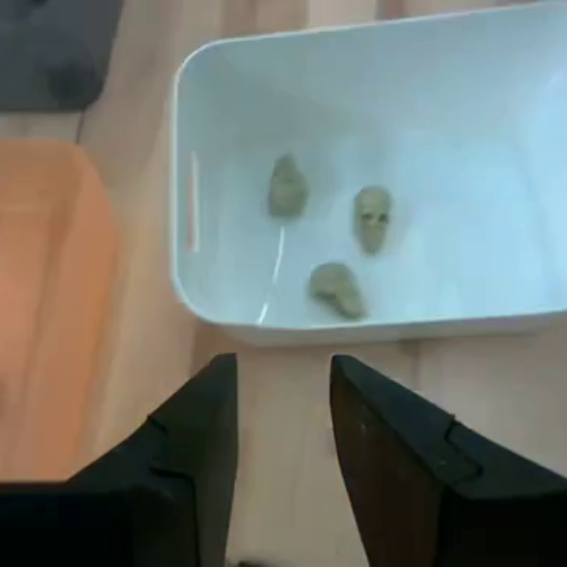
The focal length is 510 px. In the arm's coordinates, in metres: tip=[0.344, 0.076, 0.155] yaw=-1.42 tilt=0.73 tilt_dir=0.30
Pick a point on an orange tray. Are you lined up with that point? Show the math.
Orange tray: pixel (29, 251)
Where the gripper would land if lowered straight down: (302, 438)
Gap right in the image ≈ -0.159 m
Gap up in the image ≈ 0.111 m
Image right, in the arm's axes = (cos(yaw), sin(yaw)) = (cos(-1.42), sin(-1.42)) = (0.150, -0.989)
Image up, in the arm's axes = (-sin(yaw), cos(yaw)) = (0.989, 0.150)
Move = gap right × image right + gap up × image up = -0.159 × (0.150, -0.989) + 0.111 × (0.989, 0.150) = (0.086, 0.174) m
New position = tip + move = (0.344, 0.076) + (0.086, 0.174) = (0.430, 0.250) m
Length of the move = √(0.086² + 0.174²) = 0.194 m
Lined up (within 0.02 m)? 0.194 ≥ 0.02, so no
